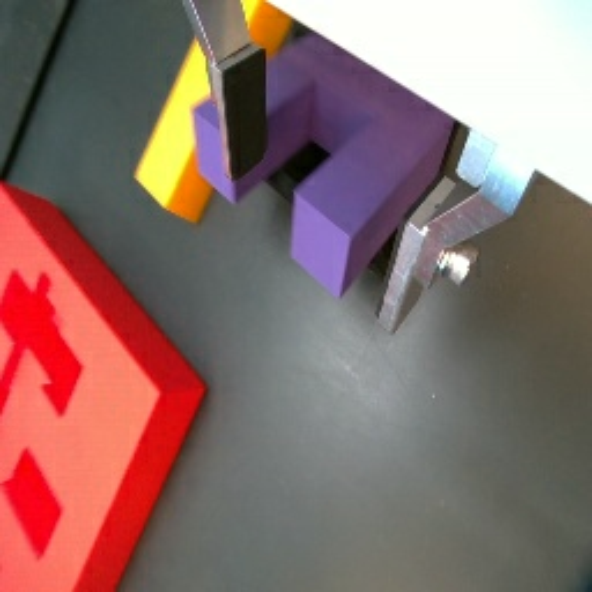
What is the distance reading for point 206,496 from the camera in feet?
0.866

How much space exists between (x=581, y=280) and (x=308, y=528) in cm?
19.0

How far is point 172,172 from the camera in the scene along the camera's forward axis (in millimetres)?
255

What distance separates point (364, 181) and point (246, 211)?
131 millimetres

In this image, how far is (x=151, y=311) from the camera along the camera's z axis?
299 mm

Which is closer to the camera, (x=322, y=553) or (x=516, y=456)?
(x=516, y=456)

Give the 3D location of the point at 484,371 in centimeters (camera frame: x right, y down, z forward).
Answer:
(11.1, 3.1, 20.4)

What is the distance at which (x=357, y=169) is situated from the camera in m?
0.164

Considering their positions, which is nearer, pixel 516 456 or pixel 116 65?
pixel 516 456

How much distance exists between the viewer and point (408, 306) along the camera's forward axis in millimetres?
129

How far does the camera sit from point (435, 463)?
20.9 centimetres

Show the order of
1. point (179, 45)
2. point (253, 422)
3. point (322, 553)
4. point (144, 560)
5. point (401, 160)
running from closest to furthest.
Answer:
point (401, 160)
point (322, 553)
point (253, 422)
point (144, 560)
point (179, 45)

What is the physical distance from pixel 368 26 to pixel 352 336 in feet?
0.562

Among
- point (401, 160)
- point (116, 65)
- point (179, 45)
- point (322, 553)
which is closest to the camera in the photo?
point (401, 160)

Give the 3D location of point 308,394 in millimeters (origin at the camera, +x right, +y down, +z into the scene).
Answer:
(13, 48, 242)

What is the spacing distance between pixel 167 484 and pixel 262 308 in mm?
128

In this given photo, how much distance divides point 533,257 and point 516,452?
0.081 meters

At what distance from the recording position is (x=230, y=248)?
27.5 centimetres

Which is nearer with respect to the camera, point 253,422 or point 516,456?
point 516,456

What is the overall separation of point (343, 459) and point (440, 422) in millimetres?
61

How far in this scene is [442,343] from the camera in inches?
8.40

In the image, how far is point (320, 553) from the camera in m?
0.229

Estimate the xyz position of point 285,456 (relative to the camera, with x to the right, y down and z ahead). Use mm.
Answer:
(-2, 80, 244)
